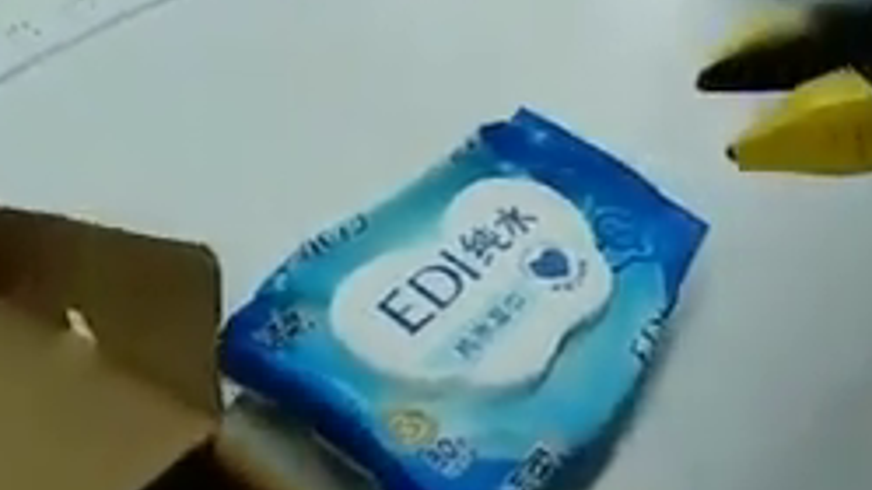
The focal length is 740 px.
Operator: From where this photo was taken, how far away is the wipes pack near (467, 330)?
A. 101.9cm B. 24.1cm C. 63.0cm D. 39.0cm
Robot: B.
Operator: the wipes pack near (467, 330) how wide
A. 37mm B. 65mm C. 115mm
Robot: C.
